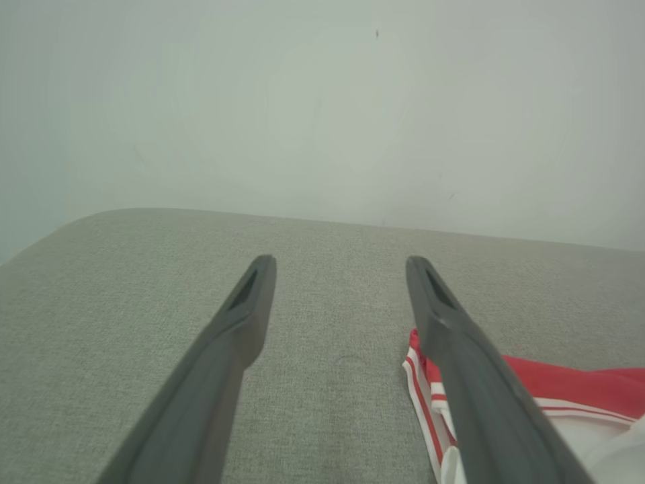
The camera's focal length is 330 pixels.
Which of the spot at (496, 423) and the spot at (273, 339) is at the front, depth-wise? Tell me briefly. Going with the spot at (496, 423).
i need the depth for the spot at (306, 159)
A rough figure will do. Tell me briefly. Estimated at 584 mm.
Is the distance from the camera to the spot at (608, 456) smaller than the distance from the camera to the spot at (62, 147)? yes
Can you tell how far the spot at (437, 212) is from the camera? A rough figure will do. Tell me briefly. It's about 626 mm away.
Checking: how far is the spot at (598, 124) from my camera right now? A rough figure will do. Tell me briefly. That's 540 mm.
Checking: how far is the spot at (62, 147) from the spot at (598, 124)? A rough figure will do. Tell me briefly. About 961 mm, straight-line.
